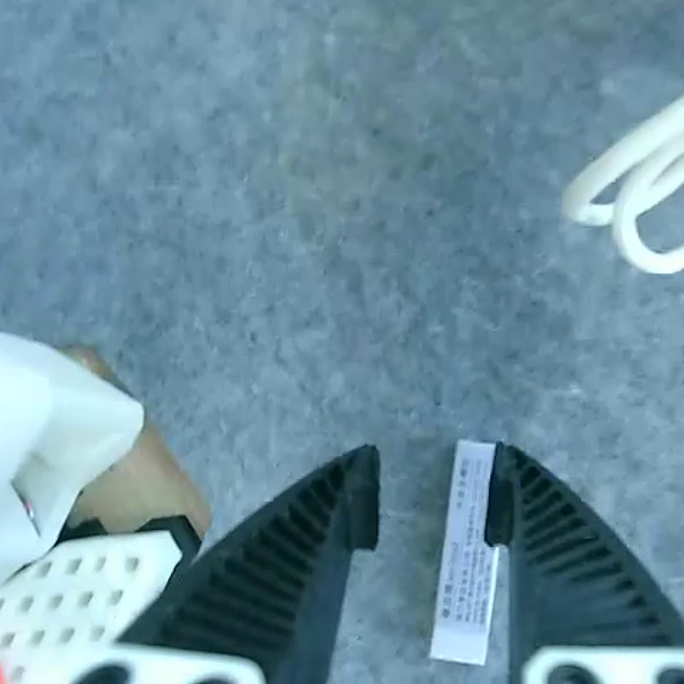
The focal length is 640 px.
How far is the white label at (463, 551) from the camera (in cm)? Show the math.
Actual size: about 1.4 cm
Edge pixels: (444, 549), (496, 555)
Size in pixels = sqrt((496 - 444)^2 + (555 - 549)^2) = 52 px
Depth = focal length * actual size / size in pixels = 640 * 1.4 / 52 = 17.2 cm
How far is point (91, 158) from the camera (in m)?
0.22
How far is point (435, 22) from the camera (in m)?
0.23
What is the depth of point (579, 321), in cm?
20.1
